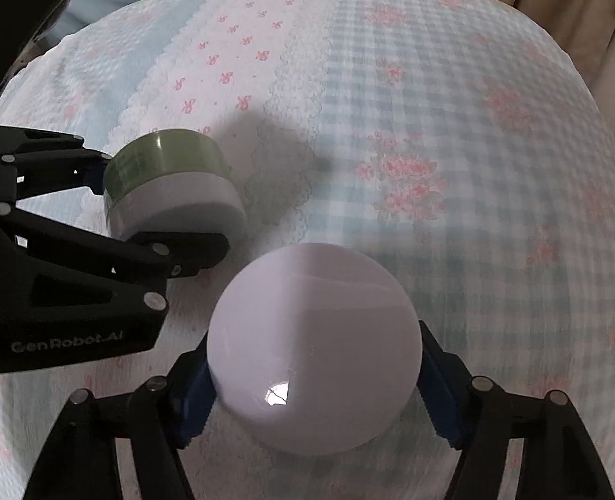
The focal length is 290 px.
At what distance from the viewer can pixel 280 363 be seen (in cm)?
8.1

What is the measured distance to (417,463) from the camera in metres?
0.100

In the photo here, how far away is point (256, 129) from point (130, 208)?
0.101 m

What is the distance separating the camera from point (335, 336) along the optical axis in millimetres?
83

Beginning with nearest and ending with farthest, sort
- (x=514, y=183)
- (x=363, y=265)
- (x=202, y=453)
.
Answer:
(x=363, y=265), (x=202, y=453), (x=514, y=183)

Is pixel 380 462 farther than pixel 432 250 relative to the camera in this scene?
No

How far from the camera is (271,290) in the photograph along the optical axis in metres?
0.090

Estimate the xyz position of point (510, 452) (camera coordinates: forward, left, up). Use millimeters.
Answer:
(92, -104, -106)

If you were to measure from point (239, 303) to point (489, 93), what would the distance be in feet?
0.755

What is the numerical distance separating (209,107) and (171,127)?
0.032 meters

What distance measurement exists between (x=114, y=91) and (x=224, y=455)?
1.064ft

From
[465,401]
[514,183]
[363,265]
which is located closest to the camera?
[465,401]

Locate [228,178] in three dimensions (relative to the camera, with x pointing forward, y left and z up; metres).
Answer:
(0.125, 0.036, 0.032)

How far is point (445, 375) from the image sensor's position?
2.98 inches

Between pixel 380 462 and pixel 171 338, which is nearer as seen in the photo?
pixel 380 462

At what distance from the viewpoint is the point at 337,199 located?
0.486 ft

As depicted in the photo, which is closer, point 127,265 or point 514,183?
point 127,265

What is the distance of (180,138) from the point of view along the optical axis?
108 mm

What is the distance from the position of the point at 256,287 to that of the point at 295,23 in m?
0.257

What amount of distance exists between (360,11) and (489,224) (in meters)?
0.248

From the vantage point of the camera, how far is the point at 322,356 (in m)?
0.081

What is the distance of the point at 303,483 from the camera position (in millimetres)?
103

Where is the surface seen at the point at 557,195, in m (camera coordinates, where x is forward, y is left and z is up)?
(0.136, -0.167, 0.036)
